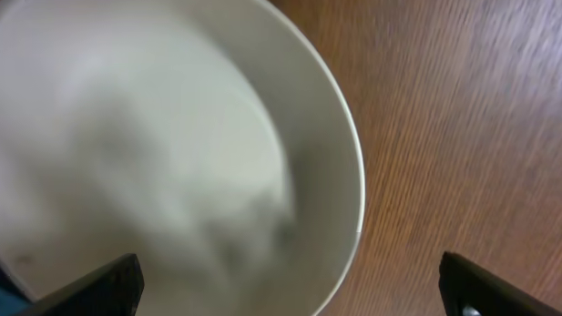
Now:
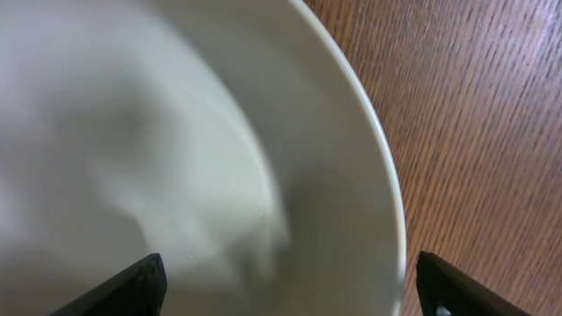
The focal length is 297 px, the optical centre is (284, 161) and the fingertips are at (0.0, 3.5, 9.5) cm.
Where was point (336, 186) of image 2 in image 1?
[328, 152]
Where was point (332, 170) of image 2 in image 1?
[325, 141]
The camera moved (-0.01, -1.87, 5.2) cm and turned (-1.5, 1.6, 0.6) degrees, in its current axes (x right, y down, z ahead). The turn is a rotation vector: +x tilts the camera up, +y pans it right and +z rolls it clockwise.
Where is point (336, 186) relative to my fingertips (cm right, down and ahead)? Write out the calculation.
In image 1: (328, 152)
Lens distortion: small
With the camera's turn undone = (328, 152) rotated by (1.5, -1.6, -0.6) degrees = (319, 144)
Parallax in y = 144 − 186 = -42 px
Pixels from centre = 144 − 161 = -17 px
Depth = (focal length × move down − pixels from centre × move ahead) ÷ parallax = (297 × (-1.87) − (-17) × 5.2) ÷ (-42) = (-555.39 − (-88.4)) ÷ (-42) = -466.99 ÷ (-42) = 11.1 cm
Right of the camera = (x − centre x) × depth ÷ focal length = (336 − 284) × 11.1 ÷ 297 = 1.9 cm
Down from the camera = (y − centre y) × depth ÷ focal length = (186 − 161) × 11.1 ÷ 297 = 0.9 cm
From the fingertips = (right, down, depth) − fingertips = (1.9, 0.9, 11.1) − (0.0, 3.5, 9.5) = (1.9, -2.6, 1.6) cm
Between the fingers? no
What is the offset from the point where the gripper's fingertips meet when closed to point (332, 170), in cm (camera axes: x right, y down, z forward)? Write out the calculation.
In image 1: (325, 141)
Lens distortion: small
With the camera's turn undone = (325, 141) rotated by (1.5, -1.6, -0.6) degrees = (316, 133)
Parallax in y = 133 − 170 = -37 px
Pixels from centre = 133 − 161 = -28 px
Depth = (focal length × move down − pixels from centre × move ahead) ÷ parallax = (297 × (-1.87) − (-28) × 5.2) ÷ (-37) = (-555.39 − (-145.6)) ÷ (-37) = -409.79 ÷ (-37) = 11.1 cm
Right of the camera = (x − centre x) × depth ÷ focal length = (332 − 284) × 11.1 ÷ 297 = 1.8 cm
Down from the camera = (y − centre y) × depth ÷ focal length = (170 − 161) × 11.1 ÷ 297 = 0.3 cm
From the fingertips = (right, down, depth) − fingertips = (1.8, 0.3, 11.1) − (0.0, 3.5, 9.5) = (1.8, -3.2, 1.6) cm
Between the fingers? no
